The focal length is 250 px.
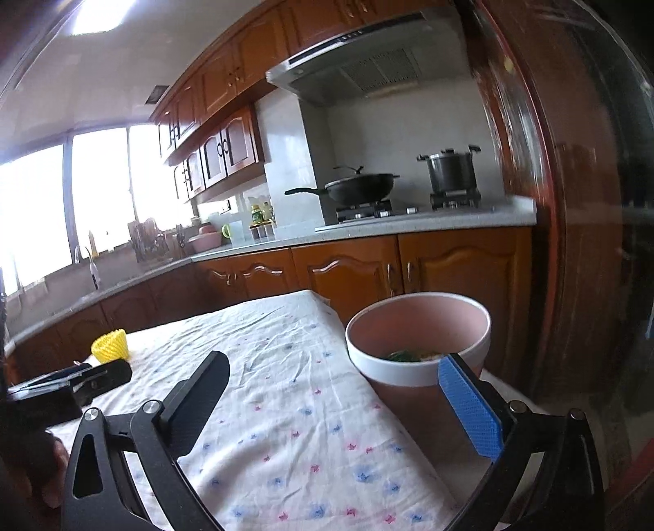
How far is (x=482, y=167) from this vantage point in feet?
3.313

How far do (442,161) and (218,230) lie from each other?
194.7cm

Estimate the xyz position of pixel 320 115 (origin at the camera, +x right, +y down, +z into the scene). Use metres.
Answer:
(-0.071, -0.971, 1.255)

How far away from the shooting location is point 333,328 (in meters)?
0.415

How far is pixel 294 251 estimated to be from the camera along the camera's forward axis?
104.8cm

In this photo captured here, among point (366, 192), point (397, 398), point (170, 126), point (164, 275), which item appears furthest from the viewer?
point (170, 126)

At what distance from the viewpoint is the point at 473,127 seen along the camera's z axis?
95.0 centimetres

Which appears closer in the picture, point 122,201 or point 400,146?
point 400,146

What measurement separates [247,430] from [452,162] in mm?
1026

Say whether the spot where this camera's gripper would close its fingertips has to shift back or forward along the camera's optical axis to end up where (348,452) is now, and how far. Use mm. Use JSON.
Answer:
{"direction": "forward", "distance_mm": 43}

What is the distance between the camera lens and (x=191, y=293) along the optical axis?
1.518 meters

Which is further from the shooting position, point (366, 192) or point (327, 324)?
point (366, 192)

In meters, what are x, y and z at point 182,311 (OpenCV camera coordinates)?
(-0.996, 0.209, 1.451)

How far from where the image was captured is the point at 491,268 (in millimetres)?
682

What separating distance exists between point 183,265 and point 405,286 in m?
1.419

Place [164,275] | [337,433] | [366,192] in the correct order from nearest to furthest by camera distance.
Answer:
[337,433]
[366,192]
[164,275]

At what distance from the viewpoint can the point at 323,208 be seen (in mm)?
1278

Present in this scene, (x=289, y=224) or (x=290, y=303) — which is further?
(x=289, y=224)

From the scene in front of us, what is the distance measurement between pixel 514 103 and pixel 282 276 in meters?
1.311

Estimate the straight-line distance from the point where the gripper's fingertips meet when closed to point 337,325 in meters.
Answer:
0.320

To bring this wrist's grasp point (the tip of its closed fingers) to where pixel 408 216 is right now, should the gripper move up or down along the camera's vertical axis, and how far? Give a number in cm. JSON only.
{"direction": "up", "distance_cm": 26.5}

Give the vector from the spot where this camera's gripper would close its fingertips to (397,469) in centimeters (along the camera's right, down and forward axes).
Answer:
(4.8, 10.6, 1.7)

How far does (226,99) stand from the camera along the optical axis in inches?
44.85

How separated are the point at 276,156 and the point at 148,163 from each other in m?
1.554

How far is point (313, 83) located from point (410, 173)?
2.304ft

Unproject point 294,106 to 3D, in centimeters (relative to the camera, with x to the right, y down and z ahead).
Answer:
(-20.6, -94.7, 112.5)

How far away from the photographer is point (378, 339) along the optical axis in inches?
16.28
